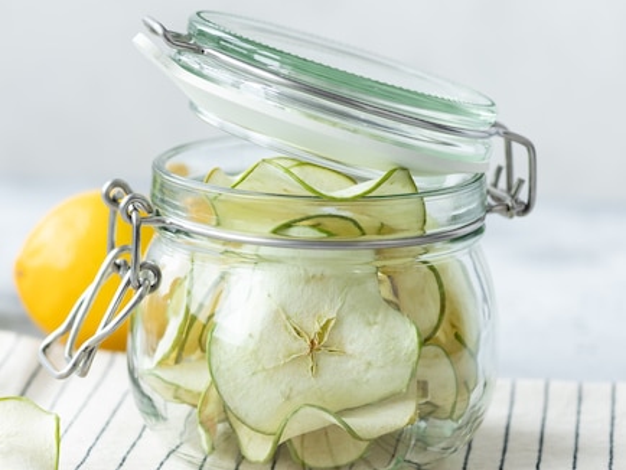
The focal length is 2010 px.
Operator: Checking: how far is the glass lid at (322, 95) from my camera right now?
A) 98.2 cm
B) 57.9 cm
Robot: B
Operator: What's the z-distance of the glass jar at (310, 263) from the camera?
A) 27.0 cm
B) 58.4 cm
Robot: B
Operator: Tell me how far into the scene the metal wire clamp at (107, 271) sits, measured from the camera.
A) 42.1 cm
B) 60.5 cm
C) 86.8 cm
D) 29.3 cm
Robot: B
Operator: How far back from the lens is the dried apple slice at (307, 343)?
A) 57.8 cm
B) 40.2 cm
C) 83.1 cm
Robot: A
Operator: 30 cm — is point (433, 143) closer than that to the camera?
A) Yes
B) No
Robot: B
